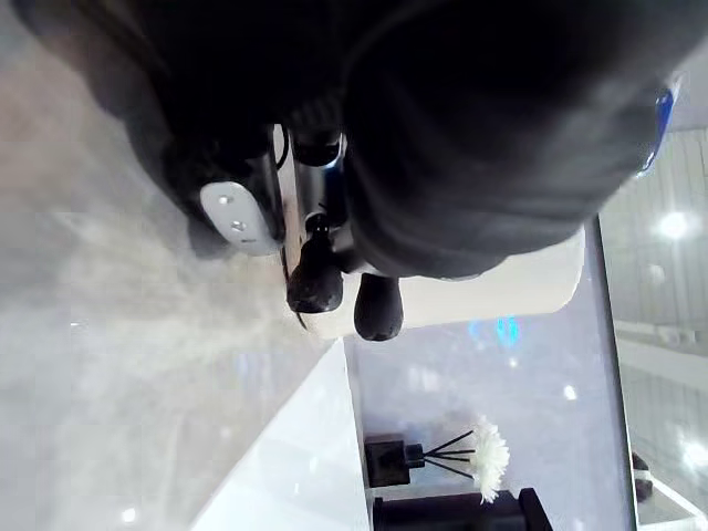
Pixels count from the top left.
Is point (485, 228) further back in the scene than point (196, 374)? -> No.
depth check: point (72, 419) vs point (219, 407), which is farther -> Point (219, 407).
From the camera's point of view, which is nearer: point (111, 152) or point (237, 434)? -> Point (111, 152).
Looking at this photo, what's the depth of point (51, 402)? -> ~68 mm.
Please give distance of point (219, 407) from point (237, 434). -> ~26 mm.
